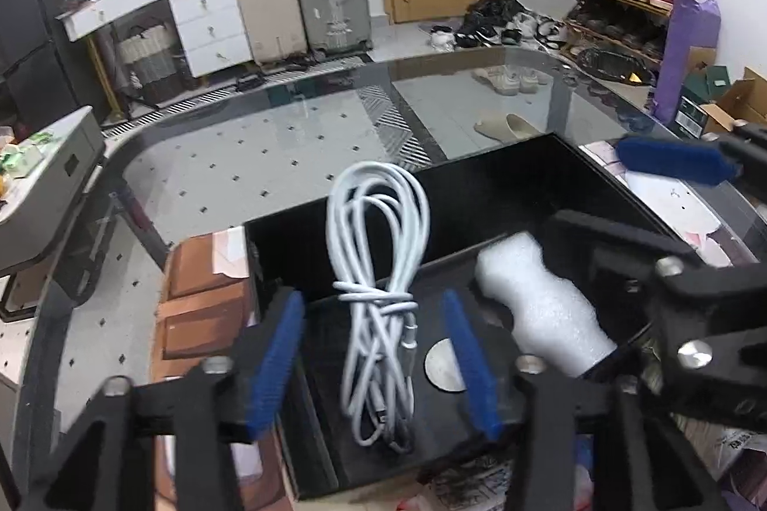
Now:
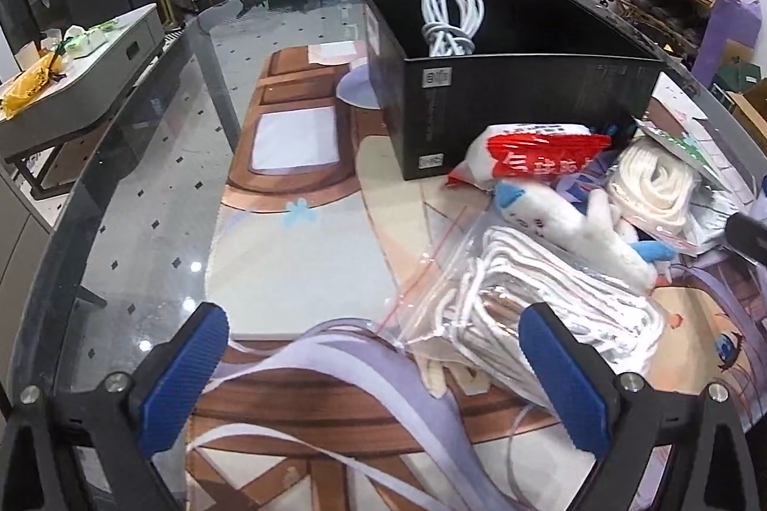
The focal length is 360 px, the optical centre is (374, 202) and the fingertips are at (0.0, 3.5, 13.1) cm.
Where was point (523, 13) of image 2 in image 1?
[490, 168]
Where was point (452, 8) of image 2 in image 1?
[377, 232]
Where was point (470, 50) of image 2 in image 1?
[411, 315]
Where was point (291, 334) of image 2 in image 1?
out of view
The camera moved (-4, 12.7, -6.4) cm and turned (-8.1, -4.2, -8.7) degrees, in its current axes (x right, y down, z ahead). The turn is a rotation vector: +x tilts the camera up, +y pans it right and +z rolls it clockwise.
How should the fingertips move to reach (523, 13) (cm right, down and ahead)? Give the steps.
Same point in image 1: (490, 168)
Lens distortion: too large to triangulate
Estimated depth ≈ 24.5 cm
Right of the camera ≈ 12.1 cm
Down from the camera ≈ -15.4 cm
From the fingertips = (right, down, depth) - fingertips = (12.1, -15.4, 24.5) - (0.0, 3.5, 13.1) = (12.1, -18.9, 11.4) cm
Would closing now pinch that exact spot? no
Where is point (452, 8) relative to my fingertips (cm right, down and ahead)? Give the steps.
Same point in image 1: (377, 232)
Lens distortion: too large to triangulate
Estimated depth ≈ 22.4 cm
Right of the camera ≈ 5.6 cm
Down from the camera ≈ -13.8 cm
From the fingertips = (right, down, depth) - fingertips = (5.6, -13.8, 22.4) - (0.0, 3.5, 13.1) = (5.6, -17.3, 9.3) cm
Would closing now pinch that exact spot? no
